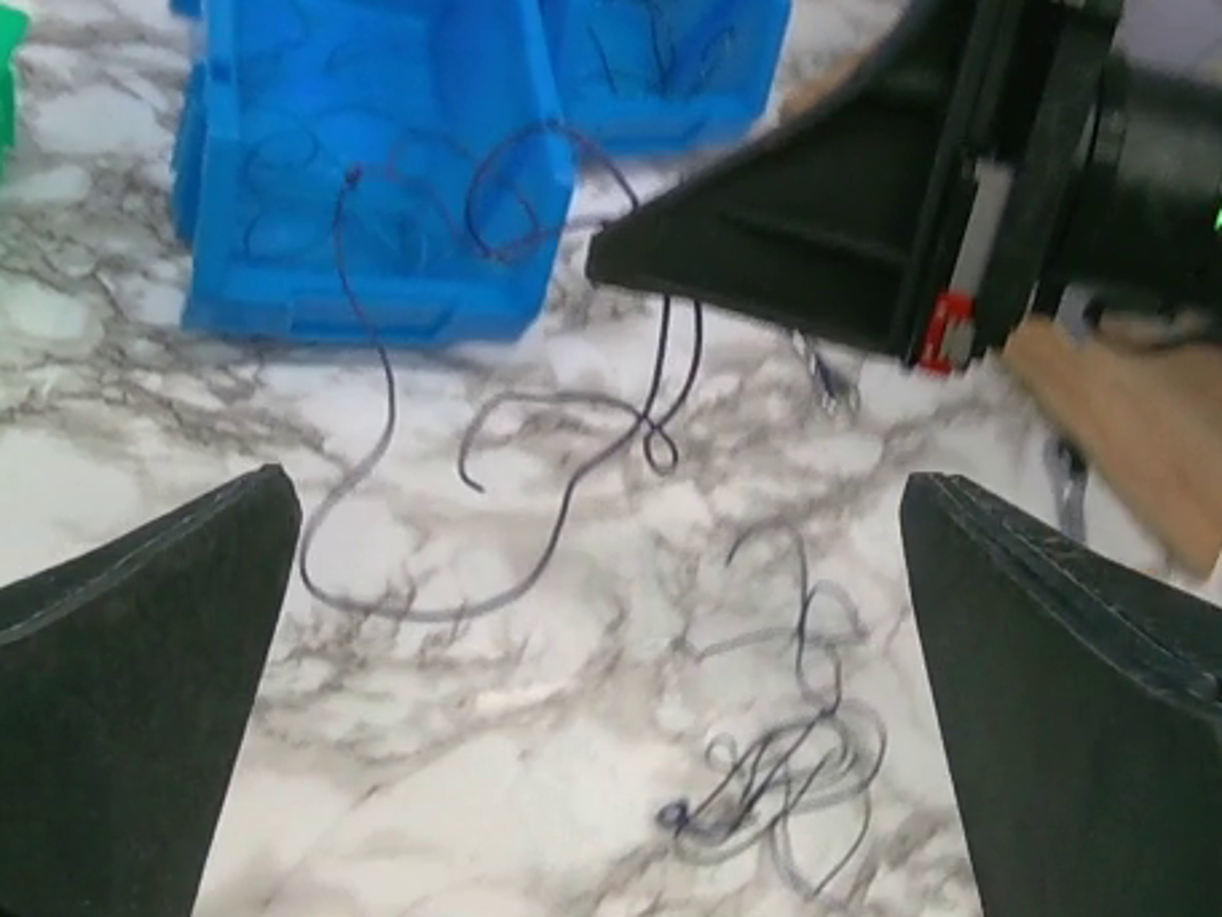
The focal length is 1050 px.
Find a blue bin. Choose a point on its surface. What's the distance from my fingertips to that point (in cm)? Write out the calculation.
Where the fingertips would meet: at (605, 499), depth ≈ 14.9 cm
Blue bin: at (371, 164), depth ≈ 54.1 cm
Ahead = object depth - fingertip depth = 54.1 - 14.9 = 39.2 cm
Right of the fingertips ≈ -13.8 cm
Down from the fingertips ≈ -12.3 cm
Straight-line distance = √(ahead² + right² + down²) = √(39.2² + (-13.8)² + (-12.3)²) = 43.3 cm
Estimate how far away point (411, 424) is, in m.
0.493
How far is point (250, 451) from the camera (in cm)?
45.0
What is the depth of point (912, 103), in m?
0.239
